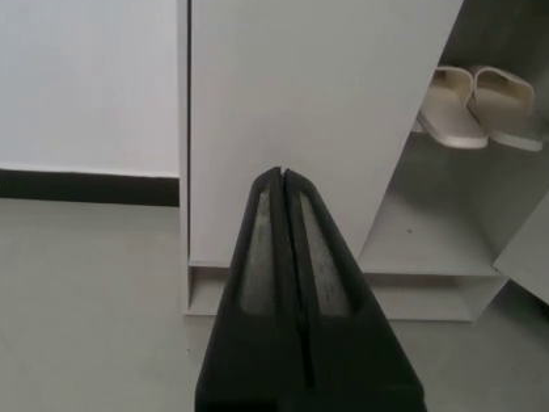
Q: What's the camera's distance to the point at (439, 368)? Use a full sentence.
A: The point at (439, 368) lies at roughly 49.7 centimetres from the camera.
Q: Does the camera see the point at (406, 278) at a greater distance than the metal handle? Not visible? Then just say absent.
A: absent
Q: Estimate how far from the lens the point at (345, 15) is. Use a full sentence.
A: Seen from the camera, the point at (345, 15) lies at a depth of 26.6 centimetres.
